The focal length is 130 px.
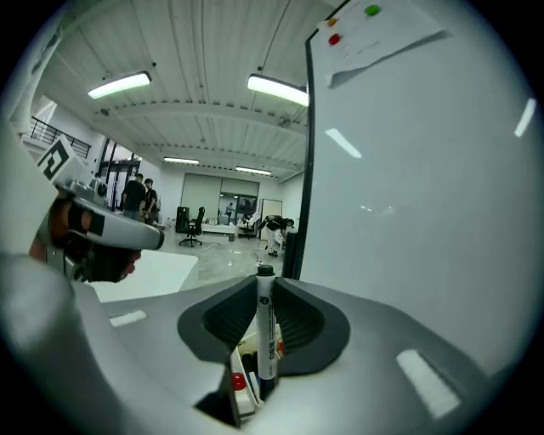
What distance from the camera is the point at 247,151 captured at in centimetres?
348.4

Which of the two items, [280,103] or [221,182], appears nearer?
[280,103]

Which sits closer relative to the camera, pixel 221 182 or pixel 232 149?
pixel 232 149

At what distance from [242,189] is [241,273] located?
10.055 feet

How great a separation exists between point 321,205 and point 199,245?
4161 mm

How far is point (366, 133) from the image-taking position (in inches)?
4.29

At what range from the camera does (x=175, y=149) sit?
3.14m

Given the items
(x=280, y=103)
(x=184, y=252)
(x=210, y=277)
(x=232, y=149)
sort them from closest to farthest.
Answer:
1. (x=280, y=103)
2. (x=210, y=277)
3. (x=184, y=252)
4. (x=232, y=149)

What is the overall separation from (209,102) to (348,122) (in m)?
2.53

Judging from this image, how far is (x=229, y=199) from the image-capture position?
176.24 inches

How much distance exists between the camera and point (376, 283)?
9.2 centimetres

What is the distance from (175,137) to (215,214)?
2.83 meters

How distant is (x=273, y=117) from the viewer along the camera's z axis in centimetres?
194.4

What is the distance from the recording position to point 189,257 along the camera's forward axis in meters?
1.37

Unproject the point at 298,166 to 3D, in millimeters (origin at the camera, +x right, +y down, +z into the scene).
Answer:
(975, -1642, 4127)

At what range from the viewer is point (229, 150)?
346.9 cm

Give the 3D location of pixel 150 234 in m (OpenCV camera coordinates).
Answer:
(-0.123, 0.019, 0.104)

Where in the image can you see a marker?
(265, 324)
